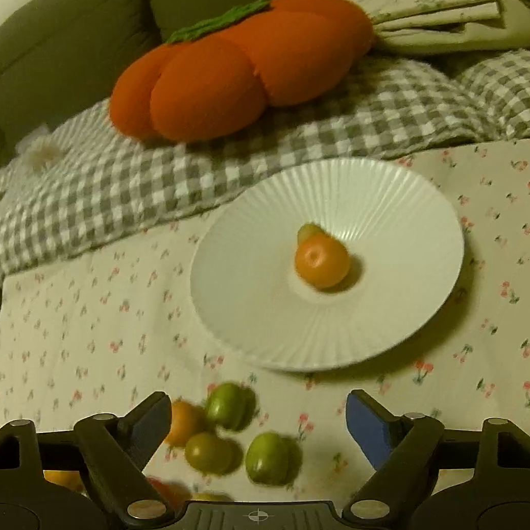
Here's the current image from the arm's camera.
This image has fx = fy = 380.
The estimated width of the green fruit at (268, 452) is 3 cm.
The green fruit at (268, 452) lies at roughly 22 cm from the camera.
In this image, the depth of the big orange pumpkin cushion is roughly 34 cm.
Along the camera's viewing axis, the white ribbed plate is 29 cm out.
